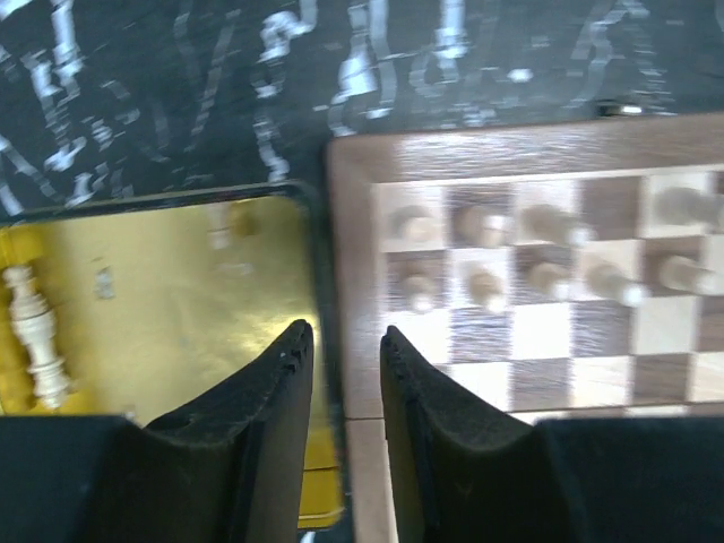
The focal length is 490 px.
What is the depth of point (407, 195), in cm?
22.9
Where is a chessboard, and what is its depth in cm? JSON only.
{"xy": [595, 260], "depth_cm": 23.4}
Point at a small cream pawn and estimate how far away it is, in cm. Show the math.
Pixel: (682, 276)
Edge pixels: (659, 269), (714, 280)
Apparent span = √((714 − 659)² + (280 − 269)²) = 56 px
Physical span ≈ 2.7 cm
Distance = focal length × physical span / apparent span = 490 × 2.7 / 56 = 23.6 cm
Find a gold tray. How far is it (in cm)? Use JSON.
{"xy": [175, 287], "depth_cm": 26.5}
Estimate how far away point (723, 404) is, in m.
0.250
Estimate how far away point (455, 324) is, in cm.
24.3
